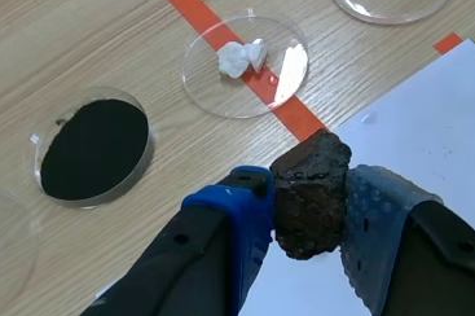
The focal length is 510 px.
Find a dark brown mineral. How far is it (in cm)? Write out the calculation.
Location: (311, 174)
Edge pixels: (276, 194), (344, 194)
Apparent size = 344 − 276 = 68 px
Actual size ≈ 1.9 cm
Distance = focal length × actual size ÷ apparent size = 510 × 1.9 ÷ 68 = 14.2 cm
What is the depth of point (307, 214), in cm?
14.1
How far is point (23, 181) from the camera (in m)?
0.350
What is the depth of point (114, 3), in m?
0.412
